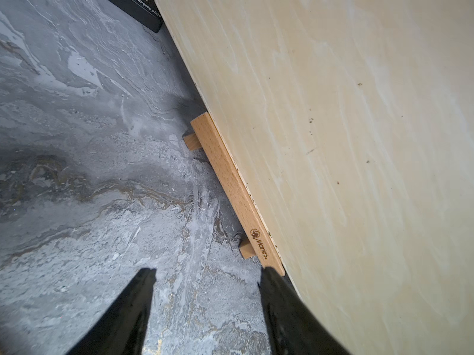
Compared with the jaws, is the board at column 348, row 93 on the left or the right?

Right.

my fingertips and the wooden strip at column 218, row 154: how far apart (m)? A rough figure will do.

Distance is 0.13m.

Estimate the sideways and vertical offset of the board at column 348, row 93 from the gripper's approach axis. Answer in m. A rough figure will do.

Move the gripper 0.11m right and 0.07m up.

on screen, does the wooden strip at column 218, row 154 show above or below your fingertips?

The wooden strip at column 218, row 154 appears above the fingertips in the picture.

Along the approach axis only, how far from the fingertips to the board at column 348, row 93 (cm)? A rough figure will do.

About 10cm.

